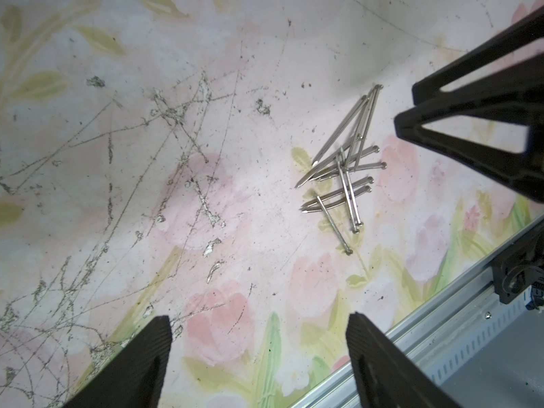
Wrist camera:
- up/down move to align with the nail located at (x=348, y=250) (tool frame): Down by 2.2 inches
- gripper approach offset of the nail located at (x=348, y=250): 4.6 inches
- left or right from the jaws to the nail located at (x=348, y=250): Right
